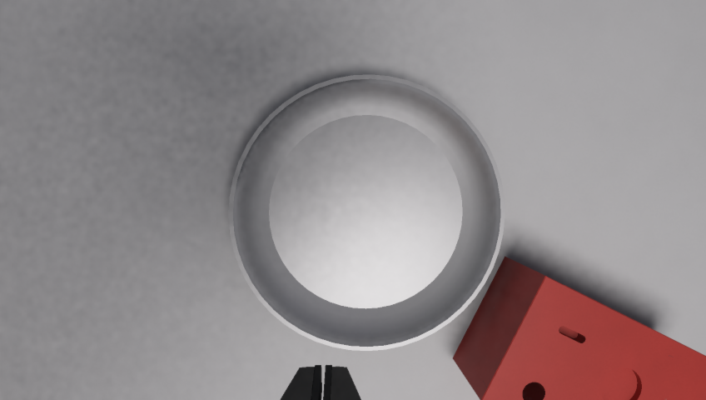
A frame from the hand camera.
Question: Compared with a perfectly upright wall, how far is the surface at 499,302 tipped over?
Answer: around 0 degrees

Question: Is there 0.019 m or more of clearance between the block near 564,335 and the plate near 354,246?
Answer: no

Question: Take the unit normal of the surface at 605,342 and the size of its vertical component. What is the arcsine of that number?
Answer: around 90 degrees

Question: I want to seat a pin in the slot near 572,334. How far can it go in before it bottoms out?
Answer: around 0.008 m

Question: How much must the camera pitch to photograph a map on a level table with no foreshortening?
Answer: around 5 degrees

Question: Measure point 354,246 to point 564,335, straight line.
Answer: around 0.148 m

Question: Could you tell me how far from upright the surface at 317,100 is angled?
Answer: around 51 degrees

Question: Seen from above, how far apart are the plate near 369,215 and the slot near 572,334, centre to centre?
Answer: around 0.142 m

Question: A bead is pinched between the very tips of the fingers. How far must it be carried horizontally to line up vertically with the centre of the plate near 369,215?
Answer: around 0.035 m

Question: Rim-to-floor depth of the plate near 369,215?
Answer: around 0.018 m

